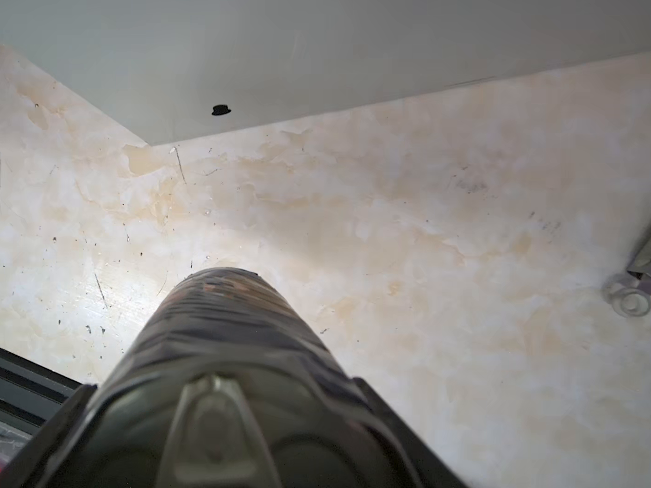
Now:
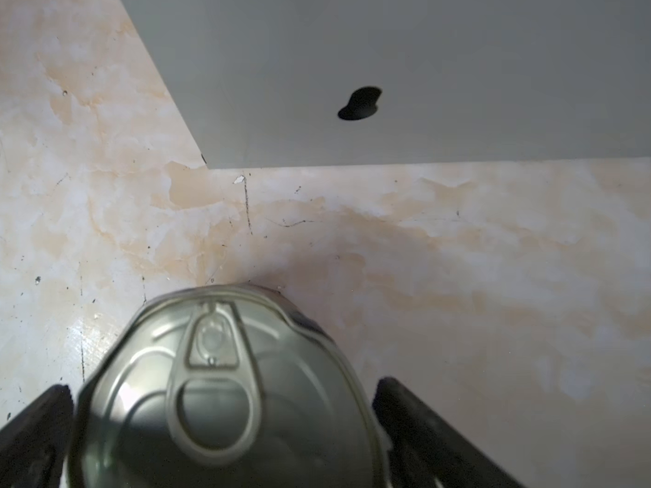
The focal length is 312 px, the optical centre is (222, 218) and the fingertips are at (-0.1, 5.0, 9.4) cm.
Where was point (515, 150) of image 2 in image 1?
[325, 108]
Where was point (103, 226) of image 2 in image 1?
[89, 196]
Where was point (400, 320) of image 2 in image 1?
[276, 217]
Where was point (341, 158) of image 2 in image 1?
[230, 128]
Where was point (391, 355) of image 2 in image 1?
[273, 237]
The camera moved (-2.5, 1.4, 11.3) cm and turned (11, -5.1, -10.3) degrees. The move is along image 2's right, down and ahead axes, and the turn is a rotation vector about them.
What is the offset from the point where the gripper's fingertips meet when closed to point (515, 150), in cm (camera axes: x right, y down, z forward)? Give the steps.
In image 1: (325, 108)
Lens distortion: small
Without the rotation = (325, 108) rotated by (-11, 5.1, 10.3) degrees = (364, 191)
Shift in x = 364 - 515 = -151 px
Pixels from centre = 364 - 222 = 142 px
Depth = (focal length × move right - pixels from centre × move ahead) / shift = (312 × (-2.5) - 142 × 11.3) / (-151) = (-780 - 1604.6) / (-151) = -2384.6 / (-151) = 15.8 cm
Right of the camera ≈ 14.9 cm
Down from the camera ≈ -3.2 cm
Offset = (right, down, depth) - fingertips = (14.9, -3.2, 15.8) - (-0.1, 5.0, 9.4) = (15.0, -8.2, 6.4) cm
Between the fingers? no
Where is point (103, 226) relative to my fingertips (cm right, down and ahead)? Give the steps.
In image 1: (89, 196)
Lens distortion: small
Without the rotation = (89, 196) rotated by (-11, 5.1, 10.3) degrees = (121, 235)
Shift in x = 121 - 103 = 18 px
Pixels from centre = 121 - 222 = -101 px
Depth = (focal length × move right - pixels from centre × move ahead) / shift = (312 × (-2.5) - (-101) × 11.3) / 18 = (-780 - (-1141.3)) / 18 = 361.3 / 18 = 20.1 cm
Right of the camera = (x - centre x) × depth / focal length = (103 - 222) × 20.1 / 312 = -7.7 cm
Down from the camera = (y - centre y) × depth / focal length = (226 - 218) × 20.1 / 312 = 0.5 cm
Offset = (right, down, depth) - fingertips = (-7.7, 0.5, 20.1) - (-0.1, 5.0, 9.4) = (-7.6, -4.5, 10.7) cm
Between the fingers? no
